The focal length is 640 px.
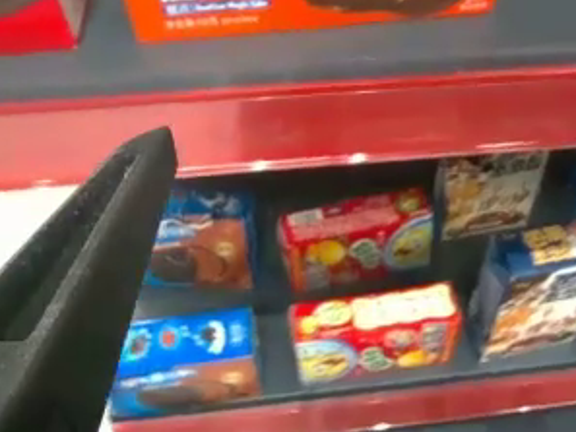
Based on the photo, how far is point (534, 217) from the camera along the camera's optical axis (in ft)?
2.305

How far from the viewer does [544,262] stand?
521 mm

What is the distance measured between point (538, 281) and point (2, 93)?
428 mm

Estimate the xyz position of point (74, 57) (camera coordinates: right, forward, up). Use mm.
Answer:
(-96, 300, 73)

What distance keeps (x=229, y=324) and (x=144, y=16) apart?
33.6cm

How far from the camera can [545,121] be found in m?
0.299

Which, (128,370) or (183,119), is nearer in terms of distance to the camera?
(183,119)

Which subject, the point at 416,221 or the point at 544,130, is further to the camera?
the point at 416,221

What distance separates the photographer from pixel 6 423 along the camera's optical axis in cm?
7.5

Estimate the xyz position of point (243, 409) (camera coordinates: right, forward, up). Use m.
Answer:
(-0.040, 0.618, -0.183)

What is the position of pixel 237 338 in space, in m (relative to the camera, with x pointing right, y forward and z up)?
(-0.041, 0.567, -0.106)

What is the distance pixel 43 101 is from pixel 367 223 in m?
0.395

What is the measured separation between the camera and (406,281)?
0.701 metres

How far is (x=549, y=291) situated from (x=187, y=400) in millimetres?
345

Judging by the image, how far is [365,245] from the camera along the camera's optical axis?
2.130 ft

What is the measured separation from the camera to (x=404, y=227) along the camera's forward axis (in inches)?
25.22

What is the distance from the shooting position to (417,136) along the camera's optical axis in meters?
0.303

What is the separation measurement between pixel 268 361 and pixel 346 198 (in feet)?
0.613

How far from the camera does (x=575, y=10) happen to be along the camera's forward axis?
30.6cm

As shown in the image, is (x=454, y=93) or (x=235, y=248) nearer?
(x=454, y=93)

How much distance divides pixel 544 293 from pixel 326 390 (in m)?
0.225
